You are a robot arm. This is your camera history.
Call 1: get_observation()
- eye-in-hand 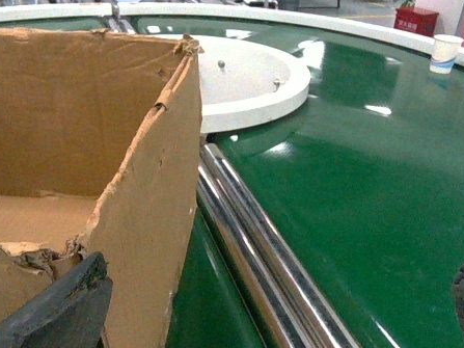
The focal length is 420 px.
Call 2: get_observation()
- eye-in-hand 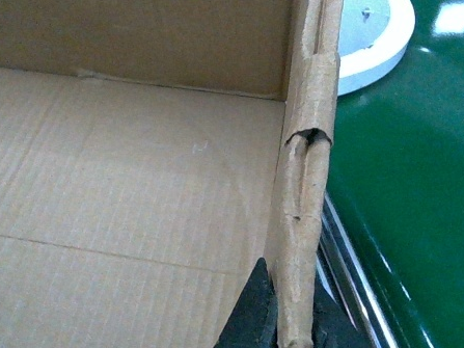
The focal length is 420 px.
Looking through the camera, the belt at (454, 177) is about 513 mm away.
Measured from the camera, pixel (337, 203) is 485 mm away.
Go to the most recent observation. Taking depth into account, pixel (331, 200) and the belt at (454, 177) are 165 mm apart.
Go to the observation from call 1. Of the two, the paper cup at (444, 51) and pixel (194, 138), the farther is the paper cup at (444, 51).
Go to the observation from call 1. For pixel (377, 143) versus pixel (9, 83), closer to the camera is pixel (9, 83).
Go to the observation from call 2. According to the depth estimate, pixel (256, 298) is 82 mm from the camera.
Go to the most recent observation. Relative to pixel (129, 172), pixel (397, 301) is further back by 111 mm.
